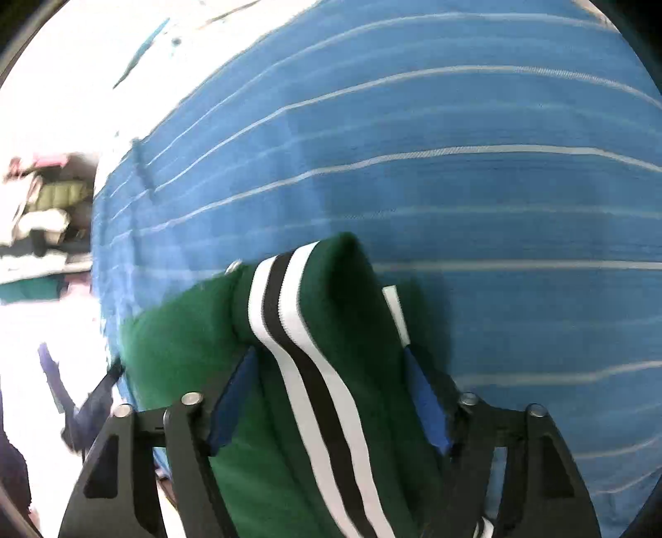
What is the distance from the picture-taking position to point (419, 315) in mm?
178

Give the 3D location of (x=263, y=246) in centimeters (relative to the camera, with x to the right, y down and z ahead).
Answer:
(-6.9, -3.4, 25.1)

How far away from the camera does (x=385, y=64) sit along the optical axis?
16.4 cm

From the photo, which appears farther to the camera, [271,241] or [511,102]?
[271,241]

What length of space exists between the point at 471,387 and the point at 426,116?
21.4cm

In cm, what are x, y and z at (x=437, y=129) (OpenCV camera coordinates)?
(8.3, -11.6, 15.8)

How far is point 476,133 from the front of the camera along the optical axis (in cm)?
14.4

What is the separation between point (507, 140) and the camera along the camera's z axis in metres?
0.132

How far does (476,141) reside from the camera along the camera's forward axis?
145mm

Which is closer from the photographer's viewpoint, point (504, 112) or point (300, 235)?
point (504, 112)

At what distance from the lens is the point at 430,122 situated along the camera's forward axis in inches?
6.29

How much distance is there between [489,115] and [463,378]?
20.3 centimetres

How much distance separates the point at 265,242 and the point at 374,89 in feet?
0.603

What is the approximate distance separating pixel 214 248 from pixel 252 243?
7.0cm

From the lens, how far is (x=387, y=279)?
190 millimetres

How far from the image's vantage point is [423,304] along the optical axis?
0.176m

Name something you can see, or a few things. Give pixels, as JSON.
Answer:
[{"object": "white-and-black stripe band", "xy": [298, 351]}]
